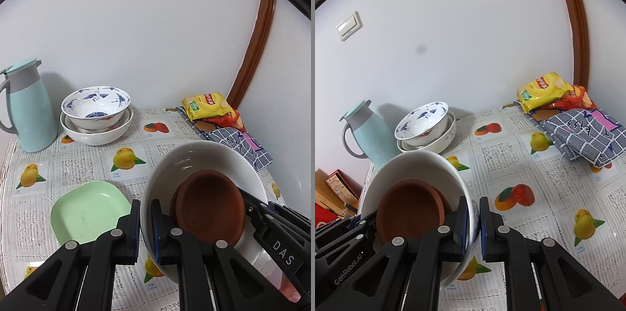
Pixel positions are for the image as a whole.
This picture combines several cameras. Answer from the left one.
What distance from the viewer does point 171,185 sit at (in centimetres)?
12.2

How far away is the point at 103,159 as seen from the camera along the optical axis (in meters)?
0.33

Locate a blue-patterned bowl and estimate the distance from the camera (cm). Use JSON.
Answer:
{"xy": [97, 105], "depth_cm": 40.6}

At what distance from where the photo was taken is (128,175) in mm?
324

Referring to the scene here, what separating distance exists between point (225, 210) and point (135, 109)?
1.556 ft

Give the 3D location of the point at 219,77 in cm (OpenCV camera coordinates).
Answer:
(30.4, -36.6, 57.6)

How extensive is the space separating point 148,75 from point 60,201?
455 mm

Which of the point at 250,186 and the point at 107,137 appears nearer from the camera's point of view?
the point at 250,186

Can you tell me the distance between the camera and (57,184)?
263 millimetres

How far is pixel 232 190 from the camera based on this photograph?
0.12 meters

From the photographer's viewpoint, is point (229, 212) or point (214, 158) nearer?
point (229, 212)

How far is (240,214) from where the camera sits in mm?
108

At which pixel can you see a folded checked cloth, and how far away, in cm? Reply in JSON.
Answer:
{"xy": [243, 143], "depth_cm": 47.8}

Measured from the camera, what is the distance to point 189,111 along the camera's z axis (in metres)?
0.51

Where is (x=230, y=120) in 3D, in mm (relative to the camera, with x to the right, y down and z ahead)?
(304, -144, 530)

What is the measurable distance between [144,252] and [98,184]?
0.501 ft

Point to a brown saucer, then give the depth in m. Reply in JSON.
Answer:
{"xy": [210, 205], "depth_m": 0.120}

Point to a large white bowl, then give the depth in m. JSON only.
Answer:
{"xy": [205, 155], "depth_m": 0.137}

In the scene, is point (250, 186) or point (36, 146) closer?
point (250, 186)

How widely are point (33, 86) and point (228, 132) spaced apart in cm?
58.4

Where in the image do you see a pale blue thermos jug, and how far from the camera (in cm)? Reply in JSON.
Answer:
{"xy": [28, 107], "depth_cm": 22.2}

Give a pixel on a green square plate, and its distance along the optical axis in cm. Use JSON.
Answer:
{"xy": [90, 211], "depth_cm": 23.8}

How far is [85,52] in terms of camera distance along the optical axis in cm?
30.5
